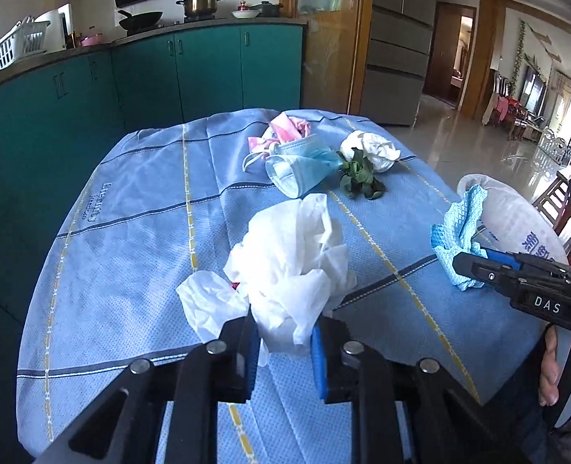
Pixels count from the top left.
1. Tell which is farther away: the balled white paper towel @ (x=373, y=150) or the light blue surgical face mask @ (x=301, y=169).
balled white paper towel
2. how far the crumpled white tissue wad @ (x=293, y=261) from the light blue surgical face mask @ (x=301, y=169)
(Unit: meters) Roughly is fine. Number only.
0.15
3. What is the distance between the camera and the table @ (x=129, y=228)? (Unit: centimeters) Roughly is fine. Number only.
23
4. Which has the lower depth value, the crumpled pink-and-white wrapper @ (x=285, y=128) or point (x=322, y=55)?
crumpled pink-and-white wrapper @ (x=285, y=128)
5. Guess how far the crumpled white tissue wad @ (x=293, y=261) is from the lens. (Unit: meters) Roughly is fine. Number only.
0.11
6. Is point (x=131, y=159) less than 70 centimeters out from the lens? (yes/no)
yes
